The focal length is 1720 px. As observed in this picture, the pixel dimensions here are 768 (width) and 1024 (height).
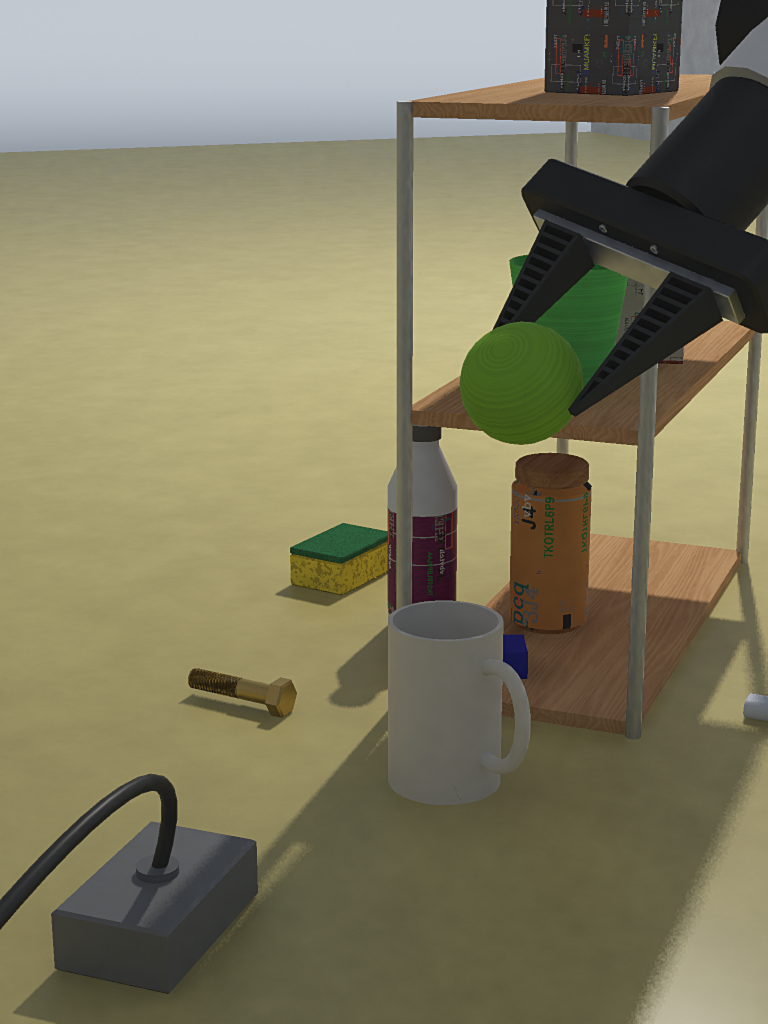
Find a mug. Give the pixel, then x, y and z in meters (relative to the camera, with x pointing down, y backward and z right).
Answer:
(450, 703), at (0.123, -1.103, 0.043)

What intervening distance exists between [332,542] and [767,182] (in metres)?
0.742

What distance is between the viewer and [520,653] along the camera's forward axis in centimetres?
129.5

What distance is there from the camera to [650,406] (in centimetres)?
115.1

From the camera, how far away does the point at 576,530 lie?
1.364m

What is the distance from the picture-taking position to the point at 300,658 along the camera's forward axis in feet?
4.494

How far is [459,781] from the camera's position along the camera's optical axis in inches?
44.12

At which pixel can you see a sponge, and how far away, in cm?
[339, 559], 149.9 cm

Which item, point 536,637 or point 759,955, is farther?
point 536,637

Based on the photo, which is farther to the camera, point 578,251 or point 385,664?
point 385,664

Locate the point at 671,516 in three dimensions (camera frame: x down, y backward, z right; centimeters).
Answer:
(0.5, -173.2, 28.9)

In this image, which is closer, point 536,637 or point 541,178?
point 541,178

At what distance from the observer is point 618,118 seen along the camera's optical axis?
1.111 m

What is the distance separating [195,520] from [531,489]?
18.70 inches

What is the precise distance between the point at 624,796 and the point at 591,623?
294mm

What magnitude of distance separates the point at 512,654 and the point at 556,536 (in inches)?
4.57

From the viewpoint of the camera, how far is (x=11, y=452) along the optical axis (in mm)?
1974

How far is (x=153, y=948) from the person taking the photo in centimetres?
90.8

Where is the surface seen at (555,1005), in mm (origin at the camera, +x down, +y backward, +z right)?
(259, -904, 90)
